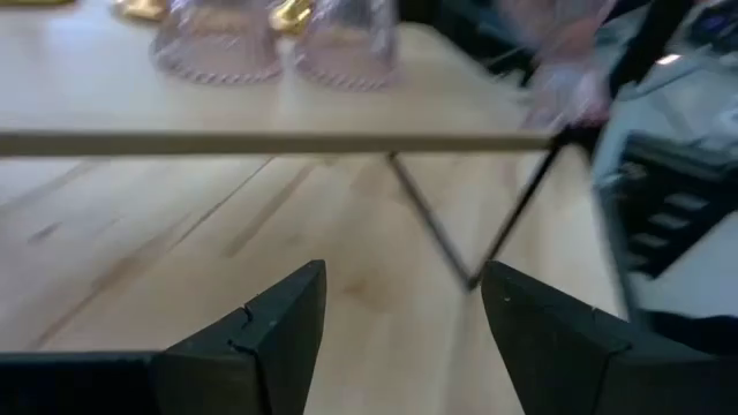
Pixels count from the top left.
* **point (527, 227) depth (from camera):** 38.7 centimeters.
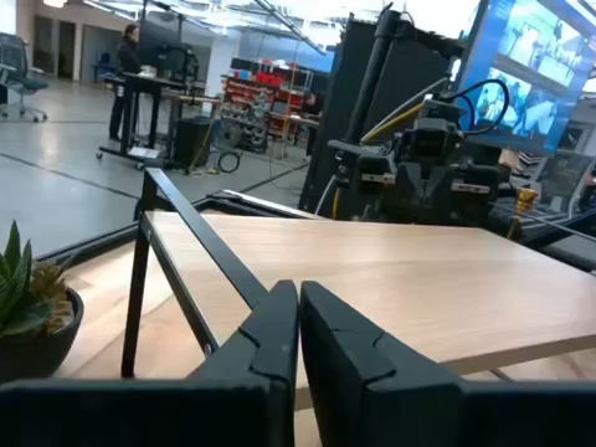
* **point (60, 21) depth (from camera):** 386.8 centimeters.
